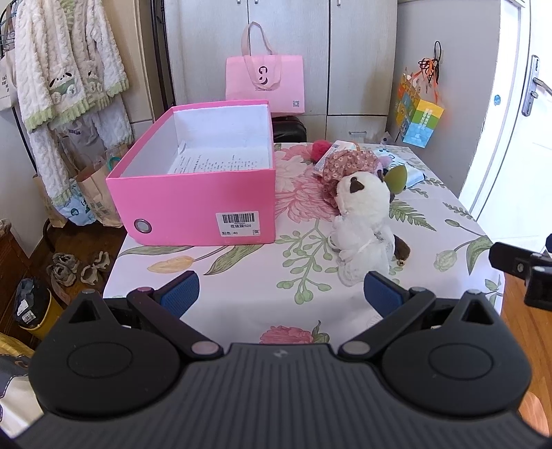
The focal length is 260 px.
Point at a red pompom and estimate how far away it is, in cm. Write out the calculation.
Position in the image: (321, 147)
Opposite edges: (311, 158), (325, 140)
Size in the image = √((325 − 311)² + (158 − 140)²) = 23 px
True size ≈ 4.4 cm
Depth = focal length × true size ÷ size in the image = 260 × 4.4 ÷ 23 = 49.7 cm
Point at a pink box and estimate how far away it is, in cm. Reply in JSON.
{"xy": [196, 181], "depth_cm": 26.0}
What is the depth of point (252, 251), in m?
0.320
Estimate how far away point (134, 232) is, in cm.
30.4
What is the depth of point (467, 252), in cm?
30.5
